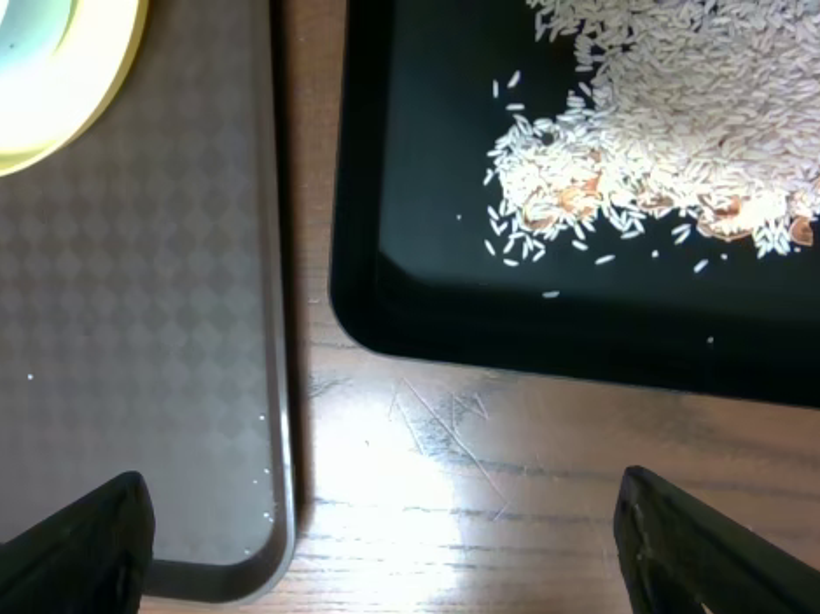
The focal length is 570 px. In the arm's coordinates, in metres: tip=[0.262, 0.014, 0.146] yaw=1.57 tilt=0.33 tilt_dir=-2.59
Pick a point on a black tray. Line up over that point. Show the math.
Black tray: at (799, 329)
Where the gripper would land: (433, 355)
Gap right in the picture ≈ 0.140 m
Gap up in the picture ≈ 0.010 m
Picture right, in the arm's axes = (cos(yaw), sin(yaw)) = (cos(1.57), sin(1.57)) = (0.001, 1.000)
Picture up, in the arm's axes = (-sin(yaw), cos(yaw)) = (-1.000, 0.001)
Move = gap right × picture right + gap up × picture up = 0.140 × (0.001, 1.000) + 0.010 × (-1.000, 0.001) = (-0.010, 0.140) m
Target = tip + move = (0.262, 0.014) + (-0.010, 0.140) = (0.252, 0.154) m
Distance to move = √((-0.010)² + 0.140²) = 0.140 m
Lined up before moving (within 0.02 m)? 0.140 ≥ 0.02, so no
